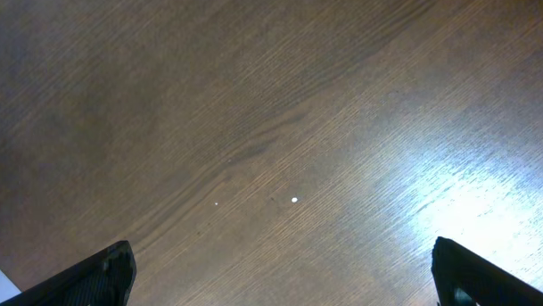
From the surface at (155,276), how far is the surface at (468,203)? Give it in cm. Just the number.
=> 33.6
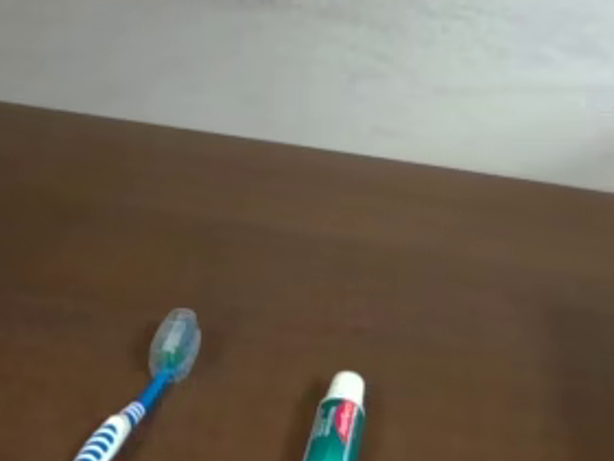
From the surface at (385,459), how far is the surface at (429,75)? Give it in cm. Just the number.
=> 36.0
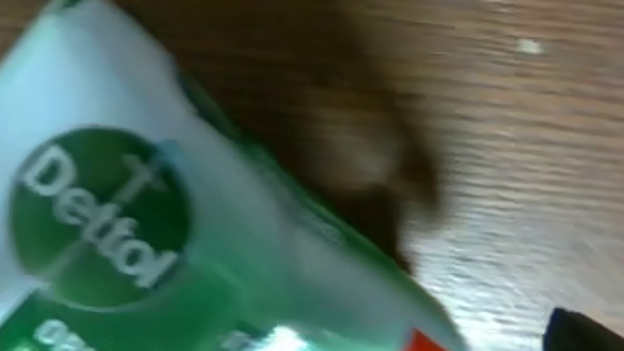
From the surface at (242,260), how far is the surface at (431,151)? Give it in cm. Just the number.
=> 4.8
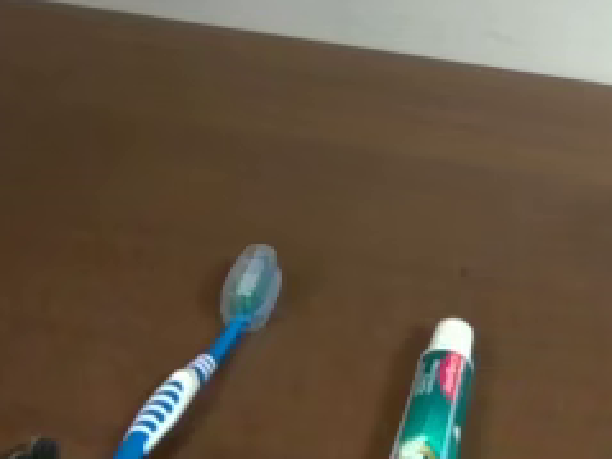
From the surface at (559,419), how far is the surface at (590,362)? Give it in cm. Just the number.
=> 3.8
